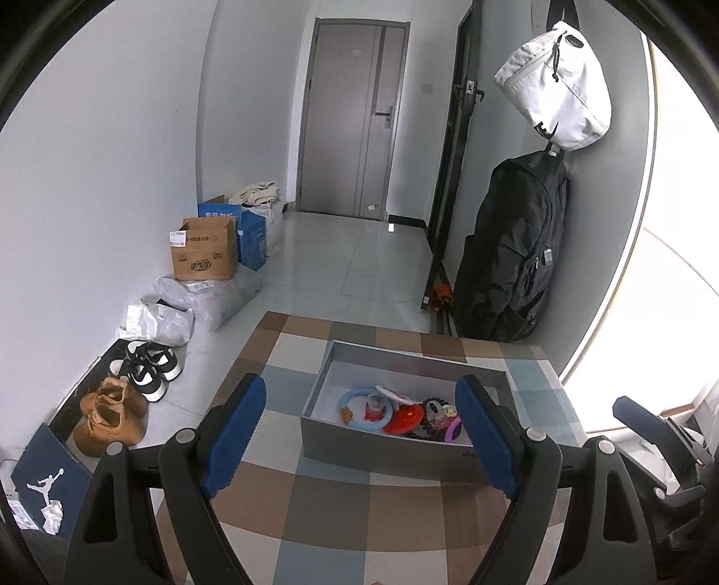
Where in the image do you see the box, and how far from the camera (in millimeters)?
(386, 450), 190 millimeters

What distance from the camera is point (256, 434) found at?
0.229m

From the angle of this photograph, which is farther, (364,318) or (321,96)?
(321,96)

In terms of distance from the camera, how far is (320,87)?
6.173 ft

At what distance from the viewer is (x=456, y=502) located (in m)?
0.188

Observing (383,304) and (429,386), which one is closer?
(429,386)

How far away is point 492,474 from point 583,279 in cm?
51.8

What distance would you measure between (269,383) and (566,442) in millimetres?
360

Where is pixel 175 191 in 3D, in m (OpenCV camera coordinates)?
(-0.780, -0.494, 0.915)

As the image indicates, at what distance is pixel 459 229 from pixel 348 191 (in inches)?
56.12

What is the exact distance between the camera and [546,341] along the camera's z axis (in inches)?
20.04

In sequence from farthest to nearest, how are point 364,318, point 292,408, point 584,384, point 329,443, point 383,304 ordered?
point 383,304
point 364,318
point 584,384
point 292,408
point 329,443

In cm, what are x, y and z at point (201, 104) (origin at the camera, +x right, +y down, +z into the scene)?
(-74.6, -96.4, 89.0)

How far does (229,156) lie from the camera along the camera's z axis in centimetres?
131.0

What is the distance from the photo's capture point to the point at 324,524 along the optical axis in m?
0.167

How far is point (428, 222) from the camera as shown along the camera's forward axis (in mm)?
2431

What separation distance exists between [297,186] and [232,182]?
1.058 meters

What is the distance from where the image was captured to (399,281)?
4.973 feet
